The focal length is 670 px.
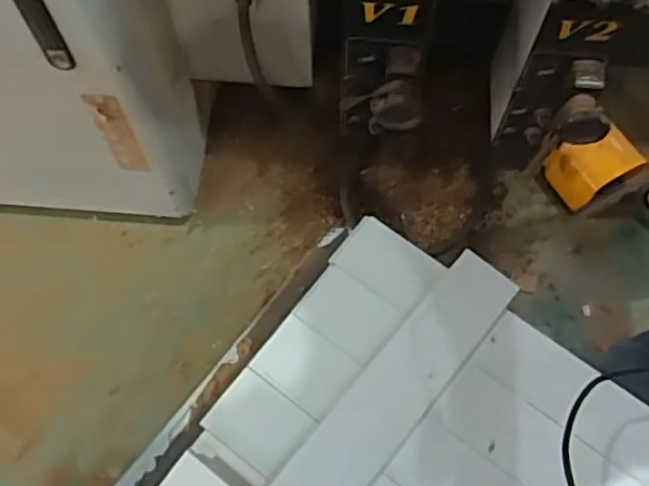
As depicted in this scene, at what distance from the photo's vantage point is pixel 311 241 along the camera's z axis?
1.237m

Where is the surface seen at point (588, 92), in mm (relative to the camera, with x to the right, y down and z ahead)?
(395, -226, 968)

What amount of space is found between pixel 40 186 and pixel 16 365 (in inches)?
14.02

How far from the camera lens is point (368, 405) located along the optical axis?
0.742 m

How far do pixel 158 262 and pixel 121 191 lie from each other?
151 mm

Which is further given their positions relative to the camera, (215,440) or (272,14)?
(272,14)

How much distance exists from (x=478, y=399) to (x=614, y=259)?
64.1 cm

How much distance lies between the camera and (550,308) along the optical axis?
3.889 ft

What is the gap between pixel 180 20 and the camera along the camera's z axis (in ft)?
3.720

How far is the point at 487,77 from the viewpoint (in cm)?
125.8

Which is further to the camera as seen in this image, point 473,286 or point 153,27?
point 153,27

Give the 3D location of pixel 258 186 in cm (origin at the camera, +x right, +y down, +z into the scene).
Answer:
(-12.6, -10.9, 129.2)

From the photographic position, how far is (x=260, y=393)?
75.3 centimetres

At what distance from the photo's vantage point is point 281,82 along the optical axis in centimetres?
124.8

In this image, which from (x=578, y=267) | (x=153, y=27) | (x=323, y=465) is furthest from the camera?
(x=578, y=267)

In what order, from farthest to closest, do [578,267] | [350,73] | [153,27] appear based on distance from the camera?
[578,267]
[350,73]
[153,27]

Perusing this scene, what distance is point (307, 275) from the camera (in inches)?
42.42

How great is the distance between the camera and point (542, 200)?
1.266m

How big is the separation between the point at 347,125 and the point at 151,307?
47.5 centimetres

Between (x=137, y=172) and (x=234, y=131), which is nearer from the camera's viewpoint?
(x=137, y=172)

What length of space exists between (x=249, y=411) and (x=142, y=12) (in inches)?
20.36

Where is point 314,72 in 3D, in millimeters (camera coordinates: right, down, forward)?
(-17, -316, 1229)

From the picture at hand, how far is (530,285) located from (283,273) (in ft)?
1.486
